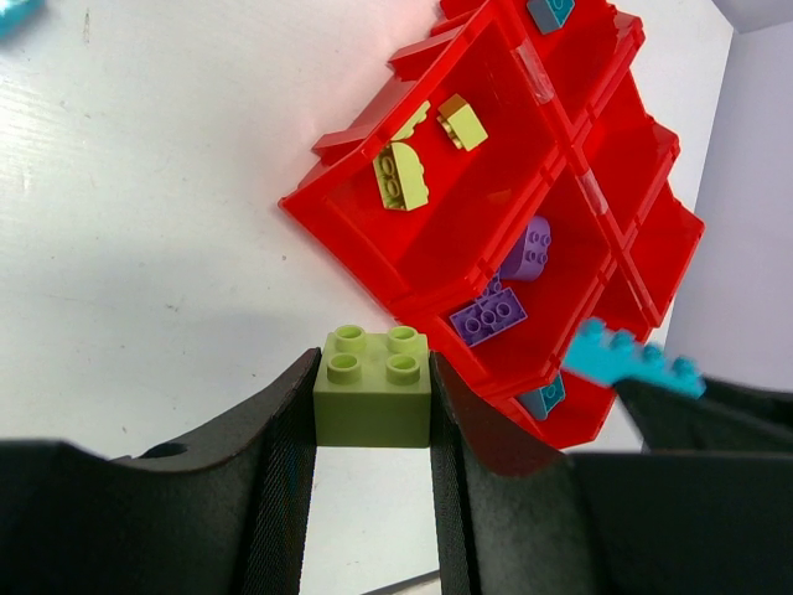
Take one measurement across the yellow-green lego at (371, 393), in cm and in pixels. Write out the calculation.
Physical size ≈ 3.3 cm
Edge pixels: (371, 447), (373, 334)
Size in pixels = √((373 - 371)² + (447 - 334)²) = 113 px
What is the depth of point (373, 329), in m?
0.381
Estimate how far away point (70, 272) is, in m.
0.256
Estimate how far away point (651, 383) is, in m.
0.232
